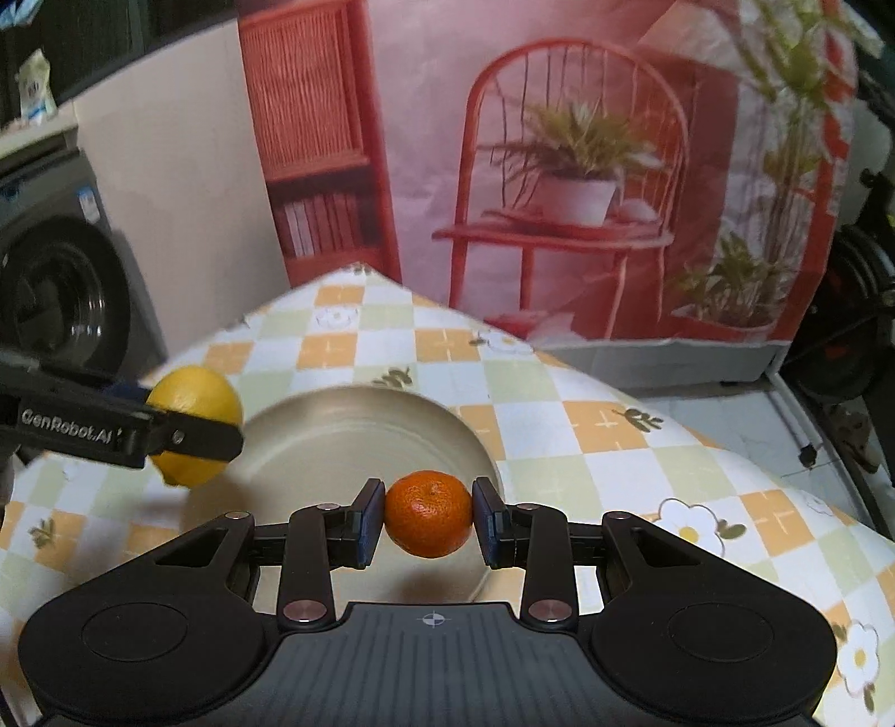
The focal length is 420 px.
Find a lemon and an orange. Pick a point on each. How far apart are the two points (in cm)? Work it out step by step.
Lemon: pixel (191, 390), depth ≈ 18.4 cm
Orange: pixel (427, 506), depth ≈ 13.5 cm
Offset in the image plane ≈ 12.4 cm
Depth offset = 18.4 - 13.5 = 4.9 cm
Straight-line distance = √(offset in the image plane² + depth offset²) = √(12.4² + 4.9²) = 13.3 cm
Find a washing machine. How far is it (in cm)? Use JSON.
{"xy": [76, 303], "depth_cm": 84.3}
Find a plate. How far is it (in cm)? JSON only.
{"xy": [312, 448], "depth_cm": 28.4}
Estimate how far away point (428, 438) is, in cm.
27.9
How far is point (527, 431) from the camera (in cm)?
29.7
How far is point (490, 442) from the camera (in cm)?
29.1
